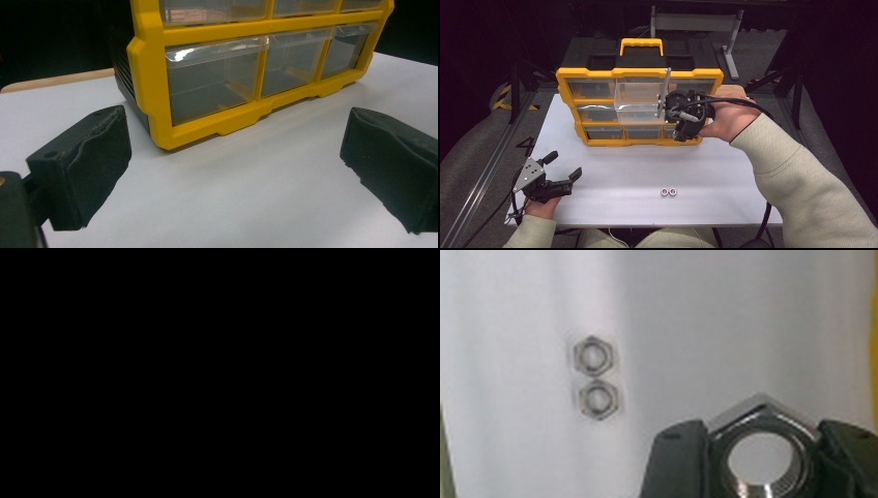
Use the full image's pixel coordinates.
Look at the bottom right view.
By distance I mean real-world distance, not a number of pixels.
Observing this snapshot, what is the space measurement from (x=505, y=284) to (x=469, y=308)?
0.078 ft

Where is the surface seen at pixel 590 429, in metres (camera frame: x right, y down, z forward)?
(-0.039, 0.033, 0.334)

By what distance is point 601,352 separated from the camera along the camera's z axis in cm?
33.1

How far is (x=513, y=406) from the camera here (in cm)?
33.2

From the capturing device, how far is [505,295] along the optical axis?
0.329 metres

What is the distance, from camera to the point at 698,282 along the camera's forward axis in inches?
13.08

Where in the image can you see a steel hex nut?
(760, 465)

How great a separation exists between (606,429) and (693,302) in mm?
90

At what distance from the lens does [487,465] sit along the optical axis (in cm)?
33.3

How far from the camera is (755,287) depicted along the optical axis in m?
0.334

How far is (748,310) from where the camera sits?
334mm

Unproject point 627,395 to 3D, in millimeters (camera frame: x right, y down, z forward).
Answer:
(-18, 13, 334)

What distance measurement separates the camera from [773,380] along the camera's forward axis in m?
0.336

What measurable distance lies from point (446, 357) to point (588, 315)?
82 millimetres
